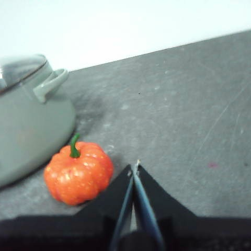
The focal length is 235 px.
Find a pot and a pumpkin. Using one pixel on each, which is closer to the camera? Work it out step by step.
Pot: at (12, 130), depth ≈ 32.4 cm
Pumpkin: at (78, 175), depth ≈ 27.4 cm
Compare the depths: 27.4 < 32.4
Closer to the camera: pumpkin
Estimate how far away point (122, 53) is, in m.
0.783
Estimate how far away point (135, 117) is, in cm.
43.8
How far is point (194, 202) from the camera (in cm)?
25.3
